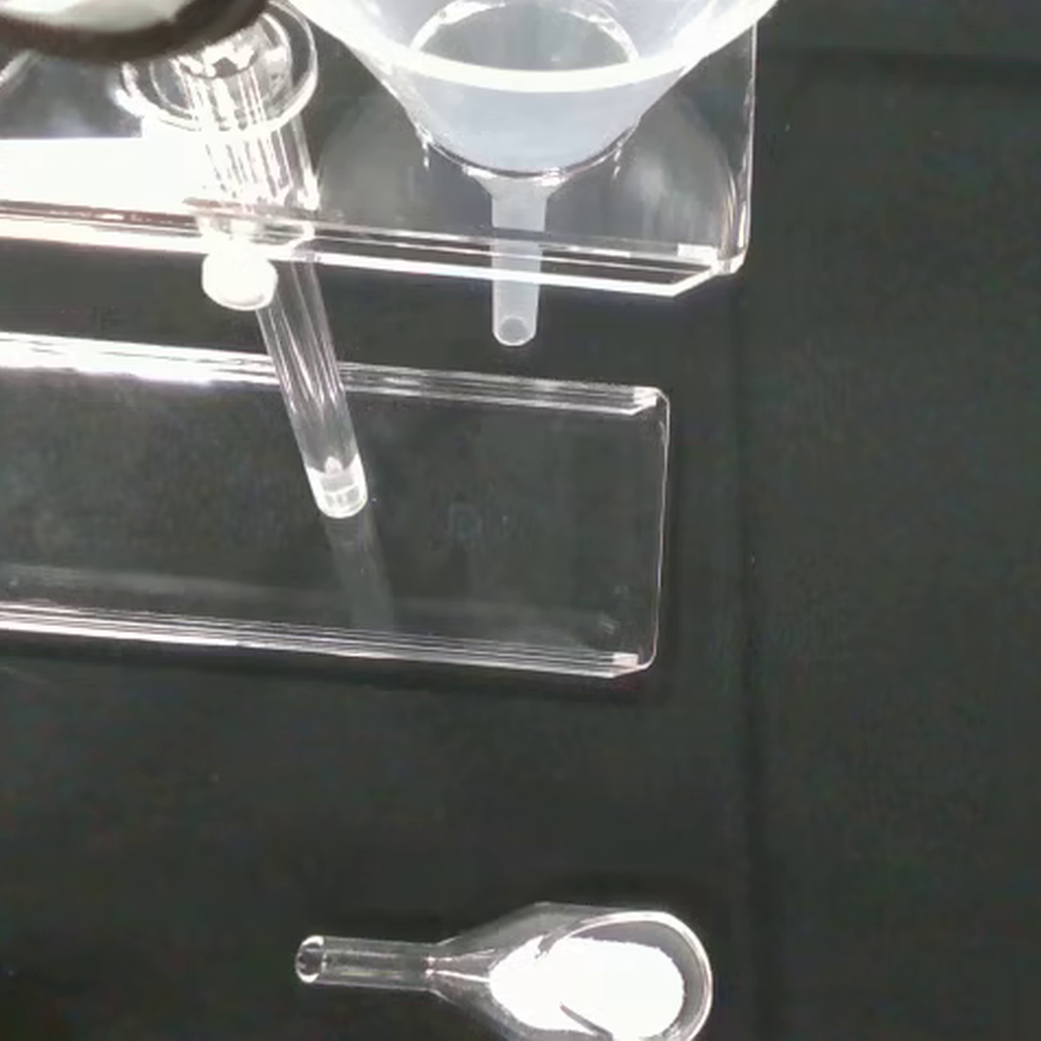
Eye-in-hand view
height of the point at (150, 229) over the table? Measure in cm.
~17.7 centimetres
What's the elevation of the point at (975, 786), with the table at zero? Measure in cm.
~0.0 centimetres
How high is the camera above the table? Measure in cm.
~37.0 centimetres
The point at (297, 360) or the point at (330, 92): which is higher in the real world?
The point at (330, 92)
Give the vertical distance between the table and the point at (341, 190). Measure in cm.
~18.0 centimetres
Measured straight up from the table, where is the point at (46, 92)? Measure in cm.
~18.2 centimetres
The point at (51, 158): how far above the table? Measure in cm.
~18.1 centimetres
